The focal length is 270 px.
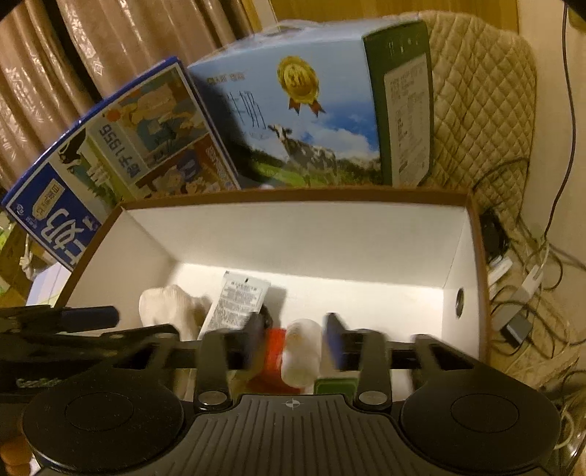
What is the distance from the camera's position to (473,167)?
43.7 cm

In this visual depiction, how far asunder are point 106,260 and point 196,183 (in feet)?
0.50

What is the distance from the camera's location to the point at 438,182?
44.5 centimetres

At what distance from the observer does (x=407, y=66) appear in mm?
175

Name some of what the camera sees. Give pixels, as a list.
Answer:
- small white pill bottle (301,351)

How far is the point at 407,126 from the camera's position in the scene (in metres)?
0.21

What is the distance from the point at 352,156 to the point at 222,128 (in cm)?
21.2

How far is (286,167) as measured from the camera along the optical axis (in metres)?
0.32

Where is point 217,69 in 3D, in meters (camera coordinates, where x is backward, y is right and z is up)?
(-0.253, -0.085, 0.209)

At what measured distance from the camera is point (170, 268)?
1.132ft

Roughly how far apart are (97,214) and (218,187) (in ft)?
0.55

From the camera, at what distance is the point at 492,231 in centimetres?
52.6

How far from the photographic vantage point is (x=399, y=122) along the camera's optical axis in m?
0.20

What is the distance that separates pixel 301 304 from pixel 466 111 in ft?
1.41

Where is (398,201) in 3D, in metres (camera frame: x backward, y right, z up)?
(-0.162, 0.067, 0.033)

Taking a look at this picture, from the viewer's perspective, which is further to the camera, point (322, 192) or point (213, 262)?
point (213, 262)

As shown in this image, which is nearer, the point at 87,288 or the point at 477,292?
the point at 477,292

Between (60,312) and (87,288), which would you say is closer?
(60,312)
